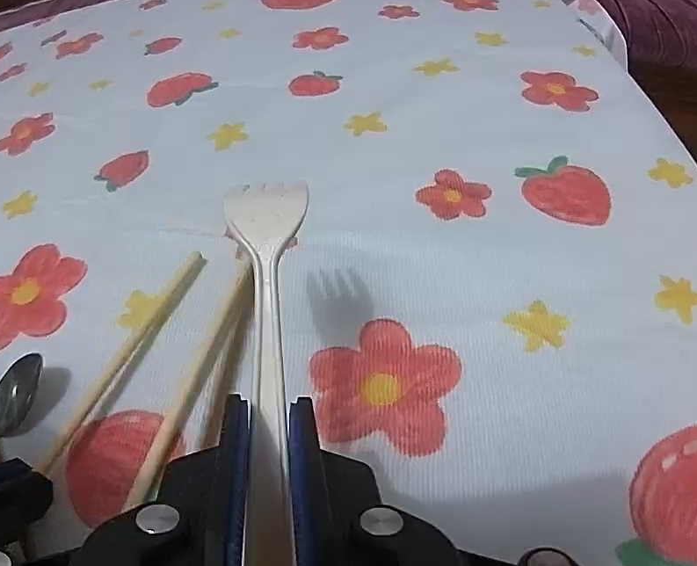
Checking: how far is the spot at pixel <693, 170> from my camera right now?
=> About 26.6 centimeters from the camera.
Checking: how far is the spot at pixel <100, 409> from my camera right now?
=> About 19.1 centimeters from the camera.
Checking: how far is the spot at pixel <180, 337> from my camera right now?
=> About 21.3 centimeters from the camera.
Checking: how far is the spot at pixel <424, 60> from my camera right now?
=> About 35.7 centimeters from the camera.
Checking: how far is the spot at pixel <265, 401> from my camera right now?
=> About 12.0 centimeters from the camera.
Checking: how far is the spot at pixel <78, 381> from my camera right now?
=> About 20.0 centimeters from the camera.
